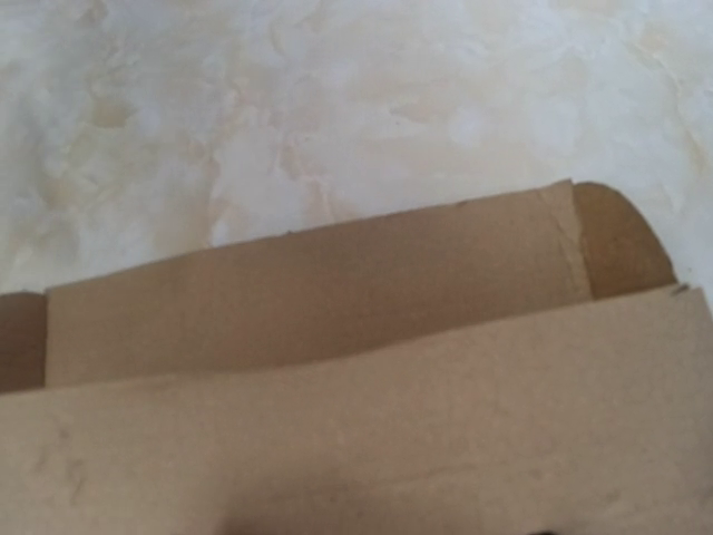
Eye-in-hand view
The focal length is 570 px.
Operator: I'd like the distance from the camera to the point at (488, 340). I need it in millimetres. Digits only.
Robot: 112
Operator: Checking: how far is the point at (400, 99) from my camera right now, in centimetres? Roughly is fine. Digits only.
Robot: 20
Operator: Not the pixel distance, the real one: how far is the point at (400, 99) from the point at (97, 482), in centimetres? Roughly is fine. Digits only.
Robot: 16
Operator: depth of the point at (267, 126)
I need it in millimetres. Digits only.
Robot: 199
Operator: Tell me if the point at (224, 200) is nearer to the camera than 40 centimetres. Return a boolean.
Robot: True
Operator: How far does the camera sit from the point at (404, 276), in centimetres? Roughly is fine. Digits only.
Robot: 17
